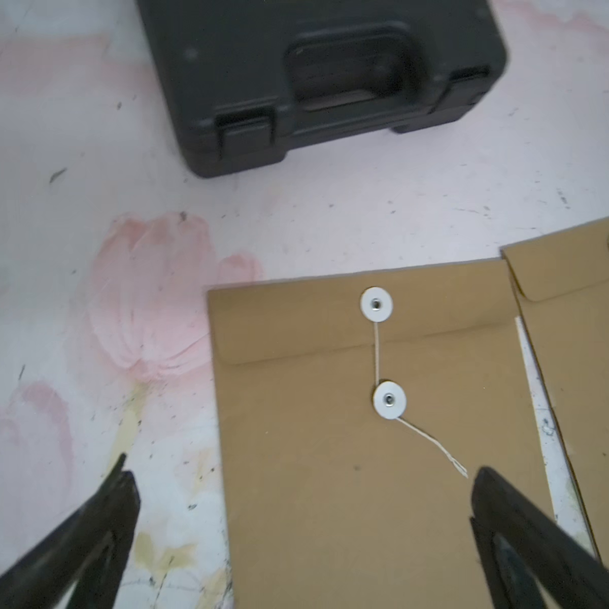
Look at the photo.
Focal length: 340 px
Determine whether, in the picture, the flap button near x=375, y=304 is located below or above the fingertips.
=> In the picture, the flap button near x=375, y=304 is above the fingertips.
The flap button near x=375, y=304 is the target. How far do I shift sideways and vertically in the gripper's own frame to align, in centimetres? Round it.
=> The gripper should go 5 cm to the right and 3 cm down.
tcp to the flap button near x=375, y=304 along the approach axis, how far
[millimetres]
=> 163 mm along the approach axis.
